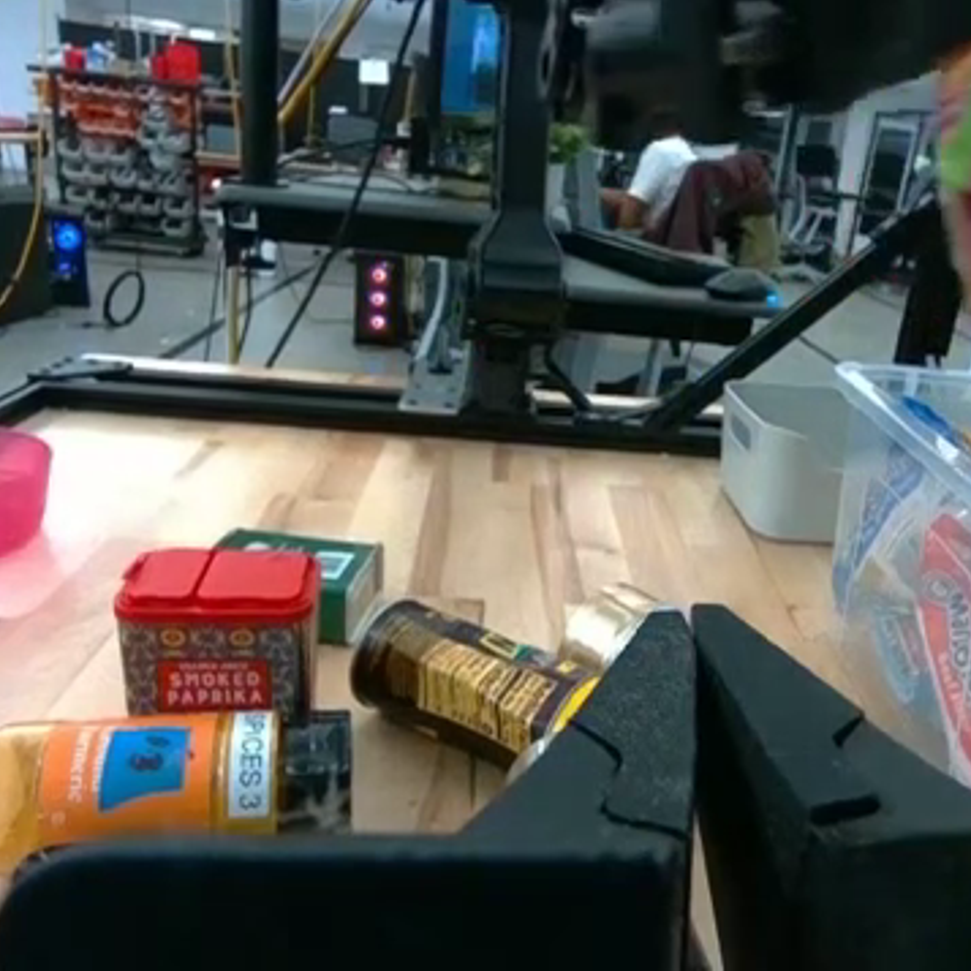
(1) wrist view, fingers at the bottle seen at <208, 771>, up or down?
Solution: Down
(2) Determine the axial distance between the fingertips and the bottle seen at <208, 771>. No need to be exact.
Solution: 134 millimeters
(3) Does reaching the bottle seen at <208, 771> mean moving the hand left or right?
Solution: Left
